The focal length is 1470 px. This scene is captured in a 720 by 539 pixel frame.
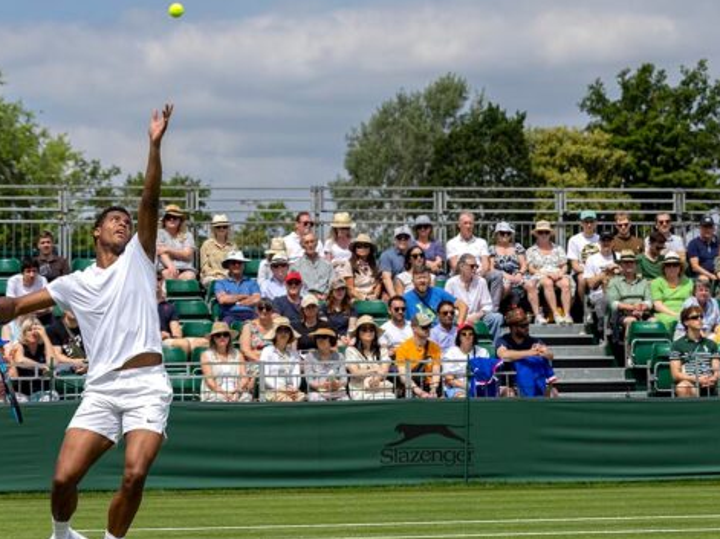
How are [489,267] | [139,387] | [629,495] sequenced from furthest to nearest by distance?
[489,267], [629,495], [139,387]

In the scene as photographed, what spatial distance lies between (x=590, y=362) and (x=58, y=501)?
15.0 m

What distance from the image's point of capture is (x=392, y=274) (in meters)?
23.0

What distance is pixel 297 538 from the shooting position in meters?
12.3

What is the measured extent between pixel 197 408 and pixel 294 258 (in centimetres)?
450

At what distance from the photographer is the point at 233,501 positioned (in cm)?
1709

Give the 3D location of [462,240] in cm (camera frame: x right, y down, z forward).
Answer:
(164, -47, 2366)

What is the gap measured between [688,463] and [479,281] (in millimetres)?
4345

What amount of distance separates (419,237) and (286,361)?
5533mm

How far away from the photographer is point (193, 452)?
18680 millimetres

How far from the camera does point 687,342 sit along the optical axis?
67.4 feet

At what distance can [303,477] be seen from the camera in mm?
19069

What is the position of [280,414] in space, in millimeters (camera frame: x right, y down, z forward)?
(-1027, 1875, 18996)

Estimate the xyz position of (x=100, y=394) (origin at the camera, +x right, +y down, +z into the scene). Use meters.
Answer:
(-1.68, 0.81, 9.47)

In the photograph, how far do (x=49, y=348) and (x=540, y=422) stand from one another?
21.5 ft

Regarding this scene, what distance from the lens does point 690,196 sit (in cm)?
7768

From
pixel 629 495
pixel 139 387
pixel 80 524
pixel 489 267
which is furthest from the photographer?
pixel 489 267

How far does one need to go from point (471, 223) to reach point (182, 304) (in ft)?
16.0

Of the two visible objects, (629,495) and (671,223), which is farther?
(671,223)

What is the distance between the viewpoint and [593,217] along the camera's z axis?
24.5 m

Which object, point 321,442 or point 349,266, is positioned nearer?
point 321,442

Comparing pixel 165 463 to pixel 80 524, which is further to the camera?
pixel 165 463

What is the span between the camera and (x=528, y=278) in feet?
78.7
